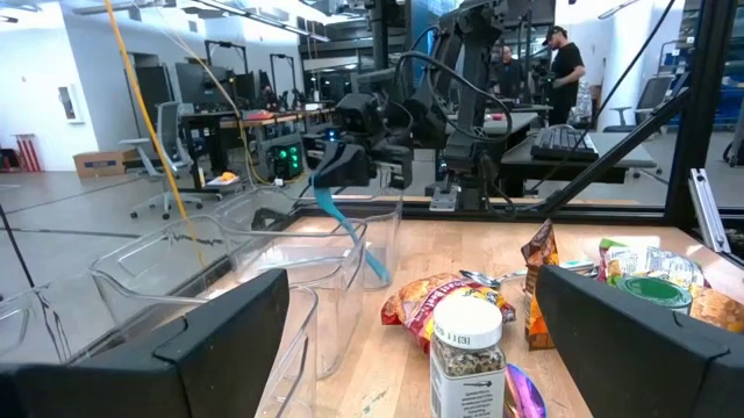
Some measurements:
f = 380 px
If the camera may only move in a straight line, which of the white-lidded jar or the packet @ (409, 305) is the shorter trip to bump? The white-lidded jar.
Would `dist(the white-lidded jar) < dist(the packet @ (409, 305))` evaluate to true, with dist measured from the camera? Yes.
